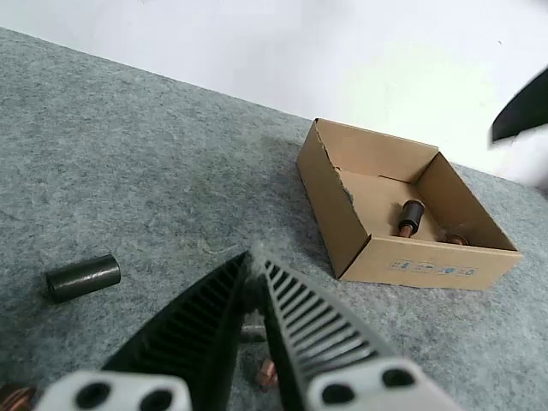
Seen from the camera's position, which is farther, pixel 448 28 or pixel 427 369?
pixel 448 28

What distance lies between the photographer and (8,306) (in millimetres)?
193

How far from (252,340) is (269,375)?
0.086ft

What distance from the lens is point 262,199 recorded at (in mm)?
331

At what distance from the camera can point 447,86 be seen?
1.554 ft

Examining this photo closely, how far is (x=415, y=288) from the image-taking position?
1.040 ft

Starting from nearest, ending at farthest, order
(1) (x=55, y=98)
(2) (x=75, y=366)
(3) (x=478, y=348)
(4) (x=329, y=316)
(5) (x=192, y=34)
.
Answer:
1. (4) (x=329, y=316)
2. (2) (x=75, y=366)
3. (3) (x=478, y=348)
4. (1) (x=55, y=98)
5. (5) (x=192, y=34)

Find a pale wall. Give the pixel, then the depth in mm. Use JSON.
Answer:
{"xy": [342, 52], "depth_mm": 433}

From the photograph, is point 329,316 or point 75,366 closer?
point 329,316

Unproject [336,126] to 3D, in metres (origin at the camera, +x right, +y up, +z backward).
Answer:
(0.060, 0.077, -0.370)

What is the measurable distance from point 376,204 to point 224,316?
31.1 cm

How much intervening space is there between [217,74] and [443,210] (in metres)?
0.286

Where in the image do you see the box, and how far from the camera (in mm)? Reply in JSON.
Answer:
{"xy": [360, 247], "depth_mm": 267}

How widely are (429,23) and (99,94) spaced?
34.9cm

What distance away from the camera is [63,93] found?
1.114ft

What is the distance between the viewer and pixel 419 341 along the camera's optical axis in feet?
0.900

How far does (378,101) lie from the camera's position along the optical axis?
47.9 centimetres

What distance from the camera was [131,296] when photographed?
0.221 meters

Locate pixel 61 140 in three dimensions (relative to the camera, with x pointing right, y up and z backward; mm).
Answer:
(-161, 50, -295)
